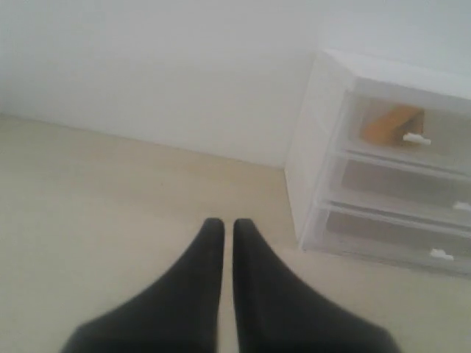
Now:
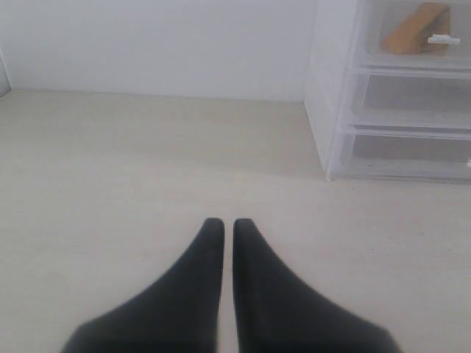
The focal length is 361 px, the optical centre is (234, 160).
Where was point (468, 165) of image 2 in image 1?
[431, 253]
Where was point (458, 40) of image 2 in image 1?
[429, 141]
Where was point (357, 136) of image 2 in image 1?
[331, 212]
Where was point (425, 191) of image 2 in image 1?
[389, 274]
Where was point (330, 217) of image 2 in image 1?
hidden
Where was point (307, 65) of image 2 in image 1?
[291, 135]
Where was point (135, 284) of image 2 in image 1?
hidden
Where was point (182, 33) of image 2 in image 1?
[180, 89]
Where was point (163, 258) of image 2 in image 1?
hidden
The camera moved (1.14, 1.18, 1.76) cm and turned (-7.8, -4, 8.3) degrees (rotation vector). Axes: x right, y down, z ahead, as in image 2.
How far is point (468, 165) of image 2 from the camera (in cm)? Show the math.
In image 1: (431, 253)
Lens distortion: small
Corrected for the turn = (431, 253) rotated by (7.8, 4, -8.3) degrees = (469, 173)
Shift in y = 173 - 165 = 8 px, too small to triangulate
Estimated depth ~ 44.7 cm
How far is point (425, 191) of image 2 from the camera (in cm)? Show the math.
In image 1: (389, 274)
Lens distortion: small
Corrected for the turn = (389, 274) rotated by (7.8, 4, -8.3) degrees = (426, 200)
Shift in y = 200 - 191 = 9 px, too small to triangulate
Estimated depth ~ 44.8 cm
